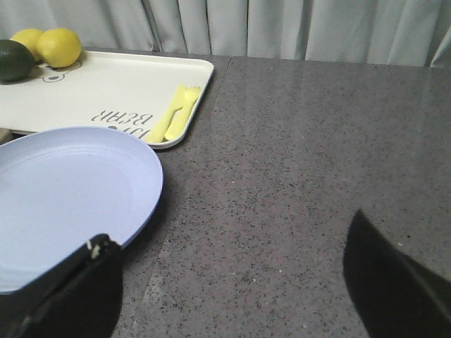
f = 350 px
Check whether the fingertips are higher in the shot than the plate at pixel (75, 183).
No.
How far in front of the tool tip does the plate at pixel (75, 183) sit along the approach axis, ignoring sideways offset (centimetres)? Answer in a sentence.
The gripper's remaining advance to be level with the plate at pixel (75, 183) is 26.9 centimeters.
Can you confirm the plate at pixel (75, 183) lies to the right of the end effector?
no
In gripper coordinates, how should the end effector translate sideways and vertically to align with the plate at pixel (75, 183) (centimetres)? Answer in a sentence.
To line the gripper up with the plate at pixel (75, 183) in its own frame, it should move 17.5 centimeters to the left and 9.5 centimeters down.
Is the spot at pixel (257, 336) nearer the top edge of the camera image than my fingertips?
No.
